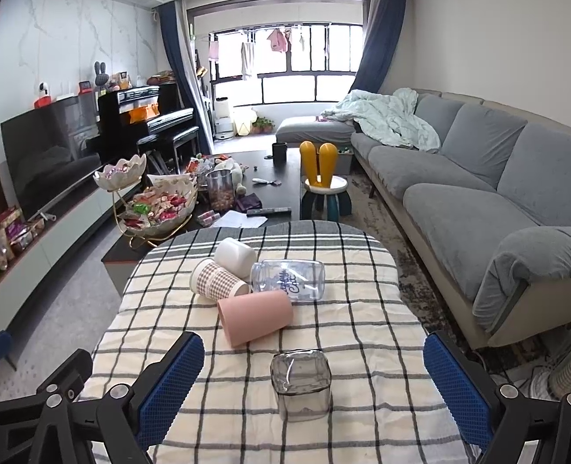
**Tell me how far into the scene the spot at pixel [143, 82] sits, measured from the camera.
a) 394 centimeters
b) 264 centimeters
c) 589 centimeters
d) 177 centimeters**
b) 264 centimeters

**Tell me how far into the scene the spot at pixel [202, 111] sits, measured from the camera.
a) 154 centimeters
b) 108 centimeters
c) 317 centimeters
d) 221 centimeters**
c) 317 centimeters

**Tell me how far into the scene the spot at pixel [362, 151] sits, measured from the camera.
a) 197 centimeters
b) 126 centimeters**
a) 197 centimeters

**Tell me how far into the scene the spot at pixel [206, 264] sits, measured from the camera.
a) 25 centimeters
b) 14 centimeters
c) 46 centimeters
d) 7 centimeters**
c) 46 centimeters

